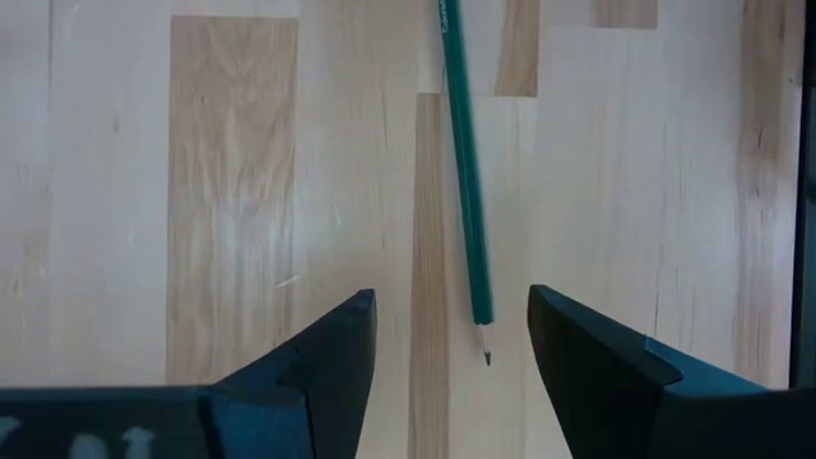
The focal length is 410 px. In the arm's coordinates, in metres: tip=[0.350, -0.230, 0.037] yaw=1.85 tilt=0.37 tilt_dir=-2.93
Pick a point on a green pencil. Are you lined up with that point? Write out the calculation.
Green pencil: at (472, 228)
Where the gripper would land: (437, 290)
Error right in the image ≈ 0.013 m
Error up in the image ≈ 0.022 m
Image right, in the arm's axes = (cos(yaw), sin(yaw)) = (cos(1.85), sin(1.85)) = (-0.276, 0.961)
Image up, in the arm's axes = (-sin(yaw), cos(yaw)) = (-0.961, -0.276)
Move = error right × image right + error up × image up = 0.013 × (-0.276, 0.961) + 0.022 × (-0.961, -0.276) = (-0.025, 0.006) m
New position = tip + move = (0.350, -0.230) + (-0.025, 0.006) = (0.325, -0.224) m
Distance to move = √((-0.025)² + 0.006²) = 0.026 m
Lined up (within 0.02 m)? 0.026 ≥ 0.02, so no
